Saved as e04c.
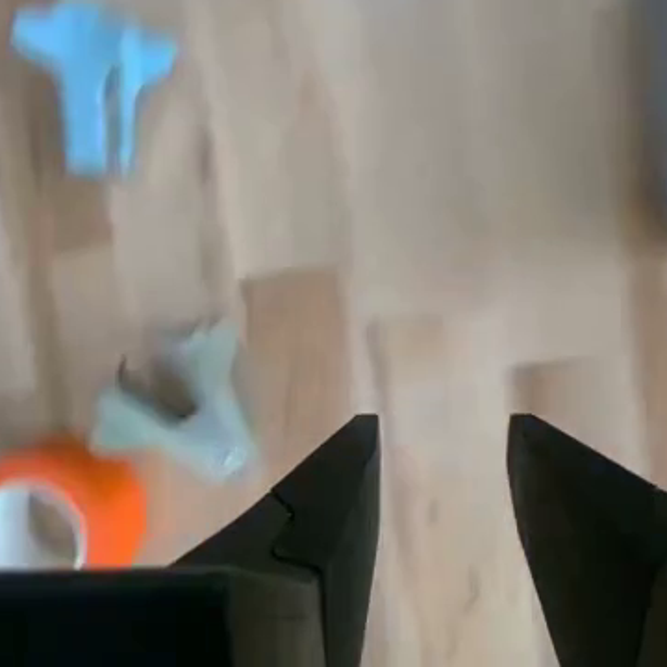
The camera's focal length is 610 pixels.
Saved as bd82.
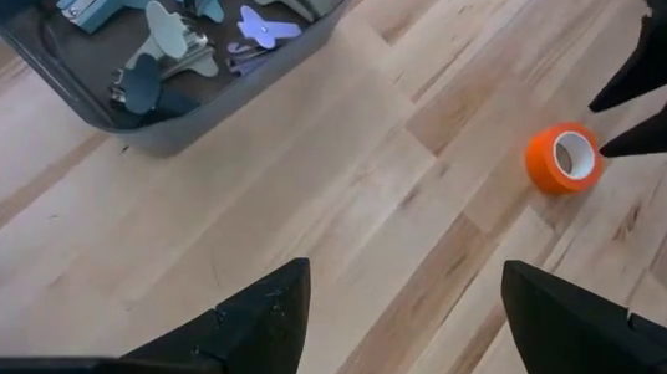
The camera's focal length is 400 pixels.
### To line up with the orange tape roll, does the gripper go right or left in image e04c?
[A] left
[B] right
A

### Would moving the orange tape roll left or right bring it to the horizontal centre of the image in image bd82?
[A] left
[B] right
A

